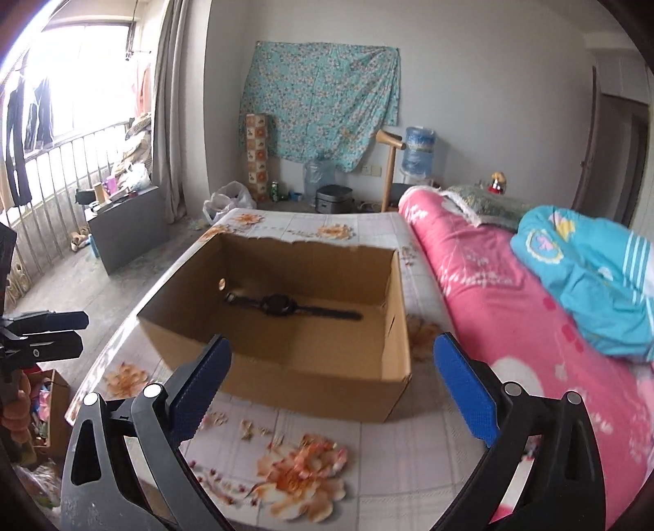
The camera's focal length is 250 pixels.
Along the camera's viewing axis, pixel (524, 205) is 70.0 cm out.
